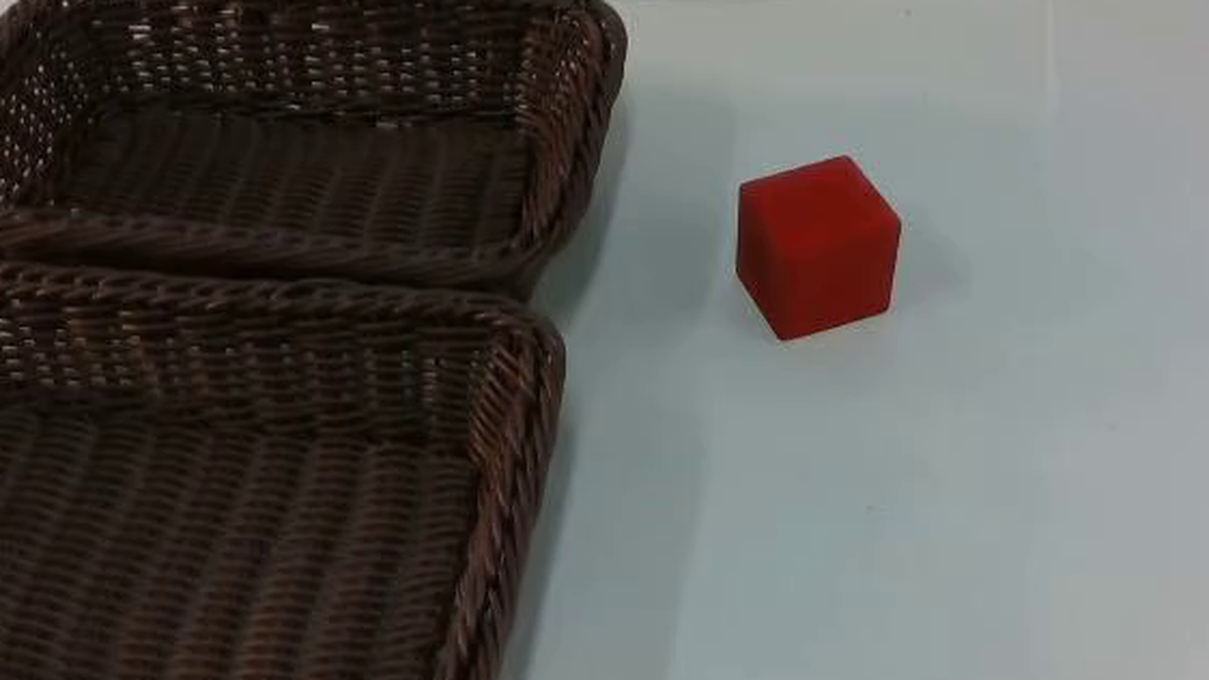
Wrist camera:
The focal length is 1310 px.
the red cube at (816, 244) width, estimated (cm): 7
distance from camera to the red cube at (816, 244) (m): 0.51
